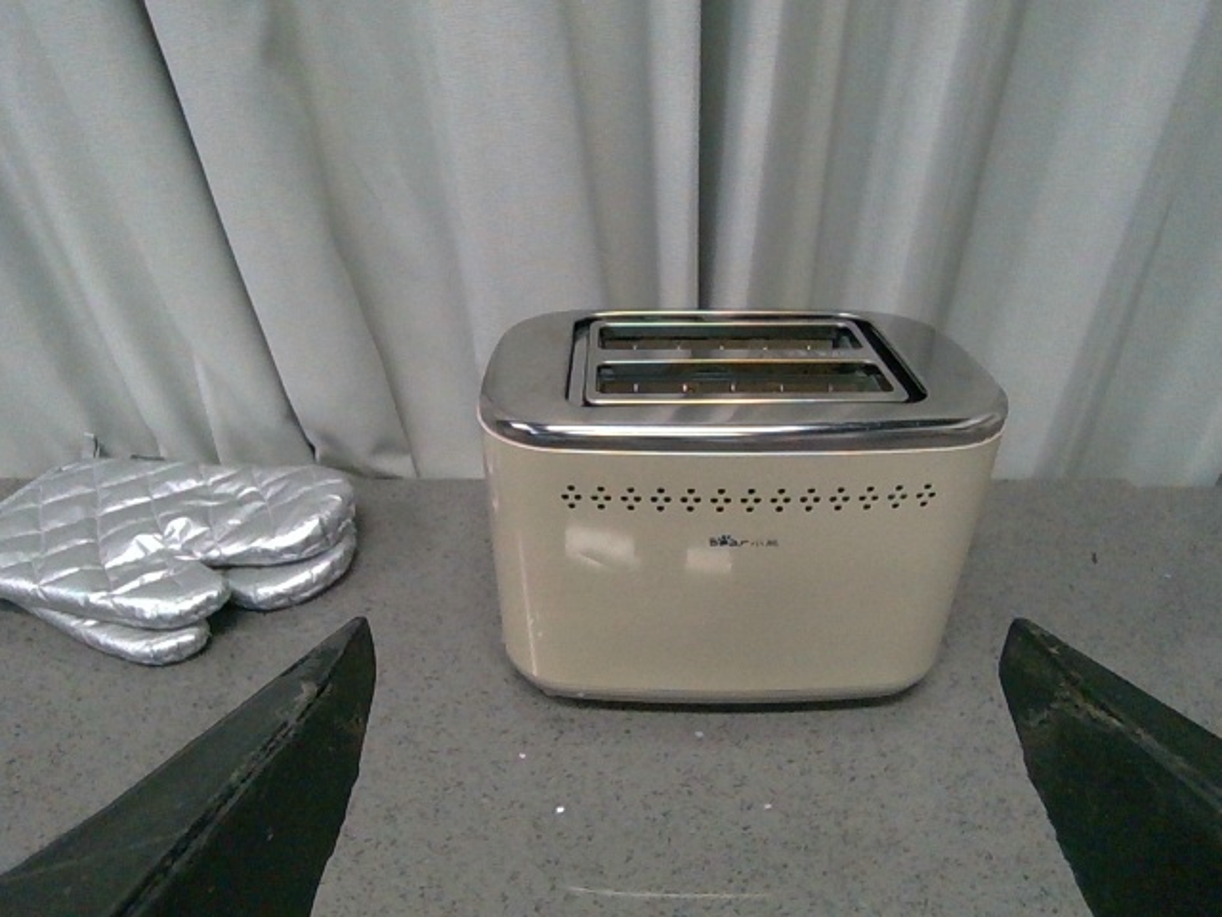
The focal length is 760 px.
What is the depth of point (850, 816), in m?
0.362
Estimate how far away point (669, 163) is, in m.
0.509
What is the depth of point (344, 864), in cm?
34.2
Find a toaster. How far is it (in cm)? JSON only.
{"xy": [739, 507], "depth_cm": 33.7}
